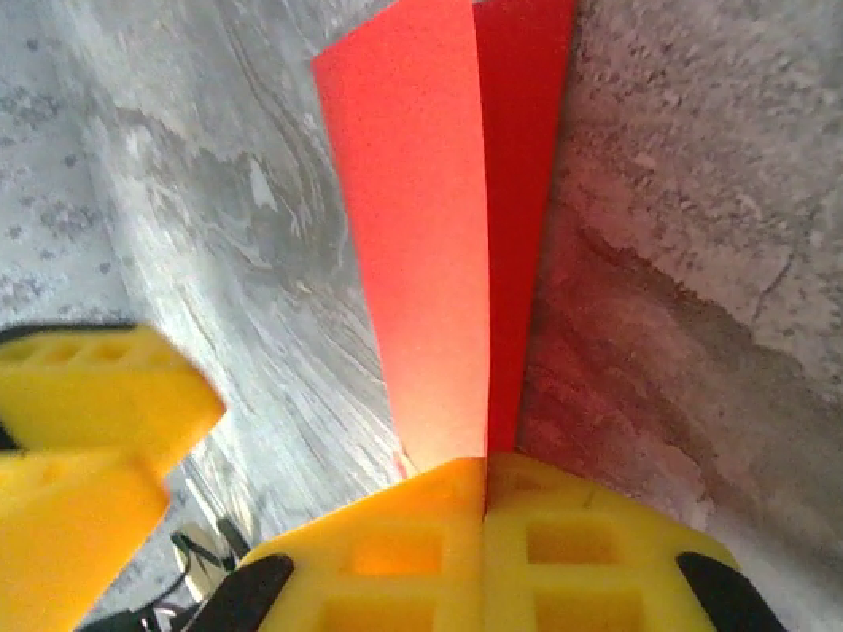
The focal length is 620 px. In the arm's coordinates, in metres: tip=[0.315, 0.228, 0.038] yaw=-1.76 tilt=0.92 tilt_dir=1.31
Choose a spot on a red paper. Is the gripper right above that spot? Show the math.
Red paper: pixel (441, 123)
Going straight down, the gripper lands at: (596, 422)
Offset right in the image ≈ -0.033 m
Offset up in the image ≈ 0.048 m
Image right, in the arm's axes = (cos(yaw), sin(yaw)) = (cos(-1.76), sin(-1.76)) = (-0.188, -0.982)
Image up, in the arm's axes = (-sin(yaw), cos(yaw)) = (0.982, -0.188)
Move = offset right × image right + offset up × image up = -0.033 × (-0.188, -0.982) + 0.048 × (0.982, -0.188) = (0.053, 0.023) m
Goal = tip + move = (0.315, 0.228) + (0.053, 0.023) = (0.368, 0.251) m
Length of the move = √(0.053² + 0.023²) = 0.058 m
Lined up (within 0.02 m)? 0.058 ≥ 0.02, so no
